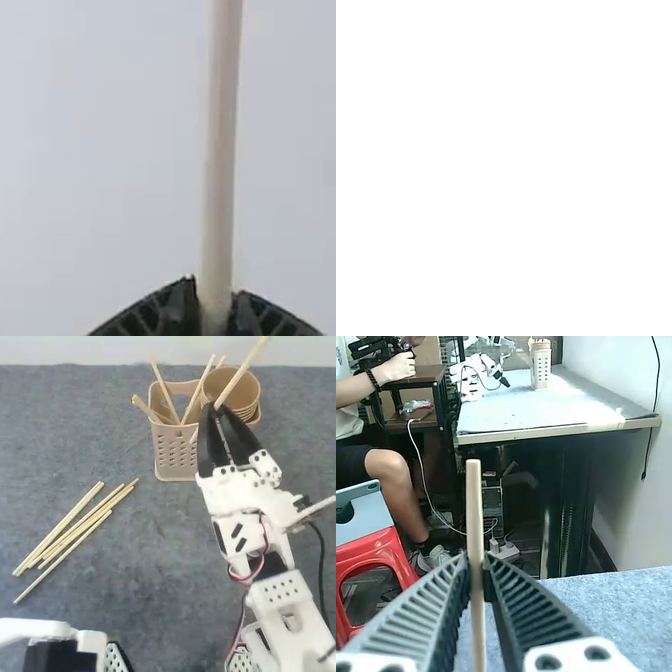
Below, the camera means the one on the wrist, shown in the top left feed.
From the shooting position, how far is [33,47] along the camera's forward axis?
2.206 feet

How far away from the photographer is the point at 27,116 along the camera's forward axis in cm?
67.3

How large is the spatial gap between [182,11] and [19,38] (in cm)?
19.2

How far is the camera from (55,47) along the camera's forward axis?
0.654m

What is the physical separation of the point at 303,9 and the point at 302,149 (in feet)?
0.326

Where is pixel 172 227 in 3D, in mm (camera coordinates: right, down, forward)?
(4, 47, 564)

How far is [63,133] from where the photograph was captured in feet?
2.109

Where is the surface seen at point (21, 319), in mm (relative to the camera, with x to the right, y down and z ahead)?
(-132, 139, 672)

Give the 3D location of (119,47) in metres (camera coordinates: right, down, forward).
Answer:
(-0.040, -0.102, 0.605)

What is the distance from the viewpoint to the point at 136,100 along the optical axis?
589 millimetres

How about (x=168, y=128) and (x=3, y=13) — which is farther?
(x=3, y=13)

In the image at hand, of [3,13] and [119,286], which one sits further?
[3,13]

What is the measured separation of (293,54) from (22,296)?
34.4 cm

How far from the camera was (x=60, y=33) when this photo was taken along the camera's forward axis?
65.1 cm

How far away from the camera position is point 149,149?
22.86 inches

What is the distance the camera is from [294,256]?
496mm

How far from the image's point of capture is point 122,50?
0.602 metres

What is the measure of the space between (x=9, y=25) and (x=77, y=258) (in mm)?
234

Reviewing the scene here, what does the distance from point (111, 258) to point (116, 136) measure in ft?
0.336

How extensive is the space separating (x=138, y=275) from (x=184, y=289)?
46.3cm
